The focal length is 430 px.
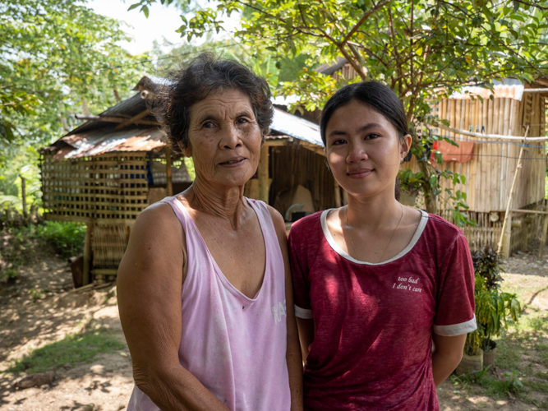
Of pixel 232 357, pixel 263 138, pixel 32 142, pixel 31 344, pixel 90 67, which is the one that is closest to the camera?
pixel 232 357

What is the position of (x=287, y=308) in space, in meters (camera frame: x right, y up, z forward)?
(0.05, -0.40, 1.67)

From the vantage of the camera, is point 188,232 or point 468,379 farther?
point 468,379

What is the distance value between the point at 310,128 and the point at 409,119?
187 inches

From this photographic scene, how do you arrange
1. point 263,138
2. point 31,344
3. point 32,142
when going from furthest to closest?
point 32,142
point 31,344
point 263,138

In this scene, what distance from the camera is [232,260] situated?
1562 mm

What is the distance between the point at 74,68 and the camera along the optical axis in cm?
1062

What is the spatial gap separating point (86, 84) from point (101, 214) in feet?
14.1

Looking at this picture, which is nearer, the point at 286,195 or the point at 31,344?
the point at 31,344

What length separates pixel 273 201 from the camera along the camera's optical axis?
1165 centimetres

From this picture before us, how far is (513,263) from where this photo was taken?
9.35 meters

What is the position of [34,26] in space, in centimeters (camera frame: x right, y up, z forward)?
(-566, 422, 1008)

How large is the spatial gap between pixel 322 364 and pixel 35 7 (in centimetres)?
1191

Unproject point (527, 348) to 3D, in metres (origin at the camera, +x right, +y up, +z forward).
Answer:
(3.13, -1.77, 5.27)

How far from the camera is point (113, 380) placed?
4777mm

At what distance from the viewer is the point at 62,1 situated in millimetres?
10945

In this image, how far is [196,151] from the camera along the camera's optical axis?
1582mm

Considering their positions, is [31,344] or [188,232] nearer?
[188,232]

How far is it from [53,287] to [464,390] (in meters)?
8.43

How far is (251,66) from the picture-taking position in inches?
70.0

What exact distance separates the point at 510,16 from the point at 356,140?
6.66 ft

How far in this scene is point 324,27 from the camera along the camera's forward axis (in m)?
3.71

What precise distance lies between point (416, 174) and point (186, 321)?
2.89 metres
